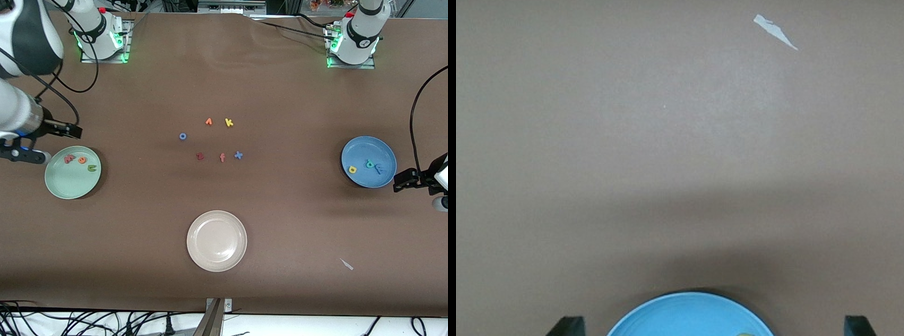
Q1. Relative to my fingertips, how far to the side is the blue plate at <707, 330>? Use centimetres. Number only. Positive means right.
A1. -2.9

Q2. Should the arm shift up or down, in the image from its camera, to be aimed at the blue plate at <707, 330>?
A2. down

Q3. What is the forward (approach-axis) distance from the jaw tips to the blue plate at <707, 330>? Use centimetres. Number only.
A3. 28.1

